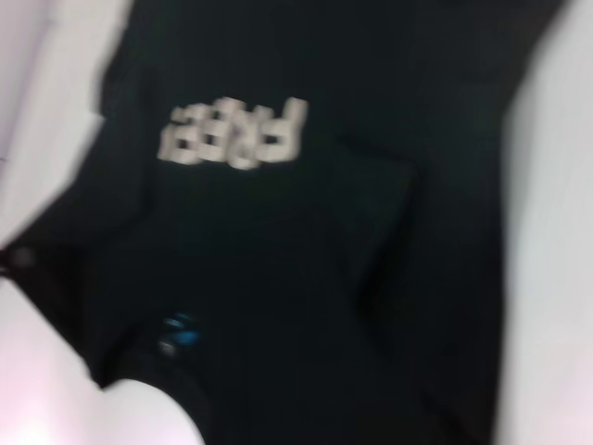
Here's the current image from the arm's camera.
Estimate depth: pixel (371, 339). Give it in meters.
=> 0.322 meters
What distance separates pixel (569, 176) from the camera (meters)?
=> 0.269 meters
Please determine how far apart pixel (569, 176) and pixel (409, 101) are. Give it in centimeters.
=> 11.0 centimeters
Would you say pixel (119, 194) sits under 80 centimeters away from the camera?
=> Yes
